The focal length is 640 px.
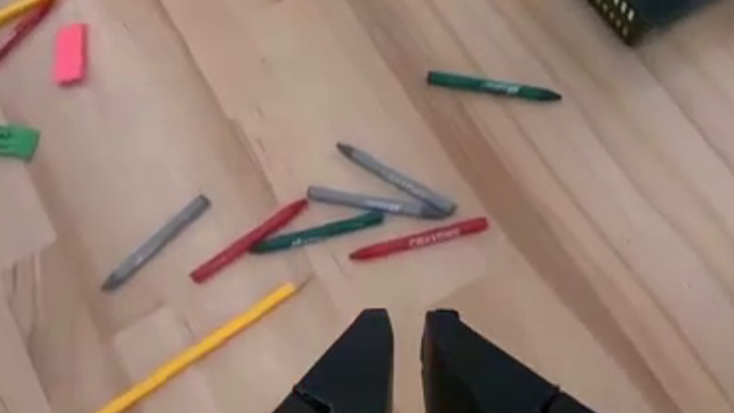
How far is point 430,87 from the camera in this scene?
0.438 meters

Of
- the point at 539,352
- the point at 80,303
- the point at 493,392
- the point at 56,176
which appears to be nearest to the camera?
the point at 493,392

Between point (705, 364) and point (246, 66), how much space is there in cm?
34.8

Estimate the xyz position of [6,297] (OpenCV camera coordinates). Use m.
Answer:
(-0.235, 0.059, 0.408)

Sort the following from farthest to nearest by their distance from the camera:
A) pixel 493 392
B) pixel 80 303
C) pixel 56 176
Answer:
pixel 56 176 > pixel 80 303 > pixel 493 392

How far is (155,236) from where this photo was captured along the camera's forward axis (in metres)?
0.413

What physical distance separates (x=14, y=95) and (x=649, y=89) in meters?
0.441

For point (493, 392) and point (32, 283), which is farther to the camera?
point (32, 283)

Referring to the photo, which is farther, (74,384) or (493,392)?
(74,384)

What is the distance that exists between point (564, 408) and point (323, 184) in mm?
355

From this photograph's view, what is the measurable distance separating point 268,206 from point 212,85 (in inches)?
3.93

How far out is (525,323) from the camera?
384 mm

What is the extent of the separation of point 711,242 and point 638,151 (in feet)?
0.233

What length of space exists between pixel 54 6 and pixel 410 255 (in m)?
0.329

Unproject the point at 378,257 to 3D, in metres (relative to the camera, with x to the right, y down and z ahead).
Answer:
(0.007, 0.032, 0.402)

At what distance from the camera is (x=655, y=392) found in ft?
1.202

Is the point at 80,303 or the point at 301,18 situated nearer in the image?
the point at 80,303

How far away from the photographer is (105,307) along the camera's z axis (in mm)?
402

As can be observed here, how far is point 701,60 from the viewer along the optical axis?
0.432 metres

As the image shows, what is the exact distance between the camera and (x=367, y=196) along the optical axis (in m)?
0.414

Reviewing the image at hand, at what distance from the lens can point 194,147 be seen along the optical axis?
43.4 cm

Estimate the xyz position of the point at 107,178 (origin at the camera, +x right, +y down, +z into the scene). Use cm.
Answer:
(-17.6, -1.9, 43.1)

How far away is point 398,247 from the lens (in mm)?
401
